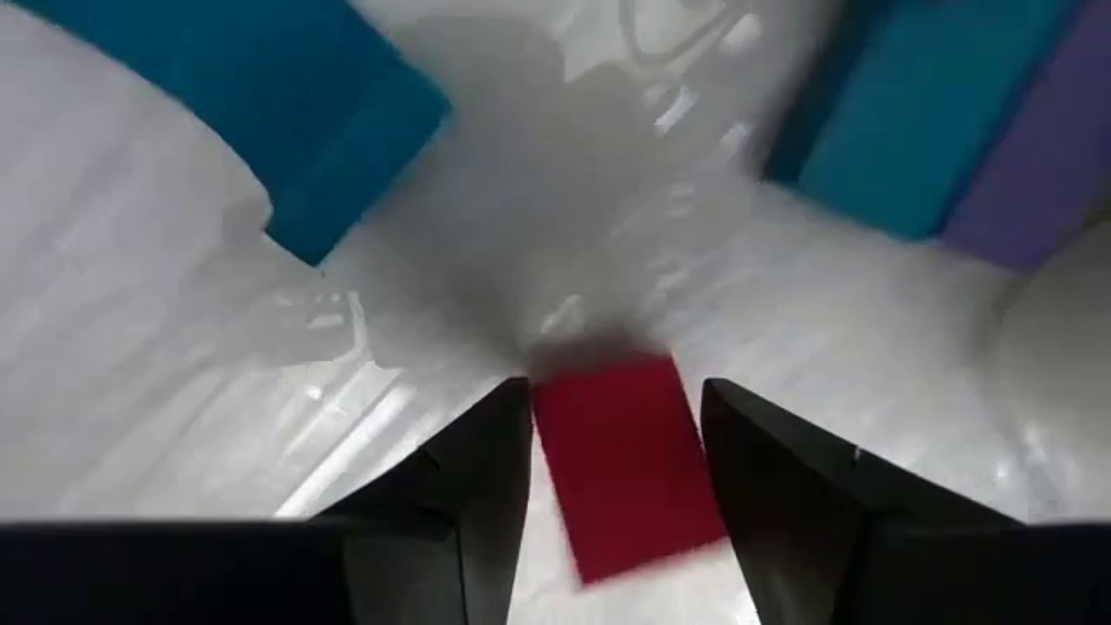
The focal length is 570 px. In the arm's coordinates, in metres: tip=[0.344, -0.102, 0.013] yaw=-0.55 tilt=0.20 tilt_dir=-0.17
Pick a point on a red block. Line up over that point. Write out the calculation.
Red block: pixel (629, 460)
Where the gripper would land: (607, 406)
Error right in the picture ≈ 0.003 m
Error up in the picture ≈ -0.009 m
Picture right, in the arm's axes = (cos(yaw), sin(yaw)) = (cos(-0.55), sin(-0.55)) = (0.853, -0.523)
Picture up, in the arm's axes = (-sin(yaw), cos(yaw)) = (0.523, 0.853)
Move = error right × picture right + error up × picture up = 0.003 × (0.853, -0.523) + (-0.009) × (0.523, 0.853) = (-0.002, -0.009) m
New position = tip + move = (0.344, -0.102) + (-0.002, -0.009) = (0.342, -0.111) m
Length of the move = √((-0.002)² + (-0.009)²) = 0.009 m
Lined up before the move (within 0.02 m)? 0.009 < 0.02, so yes
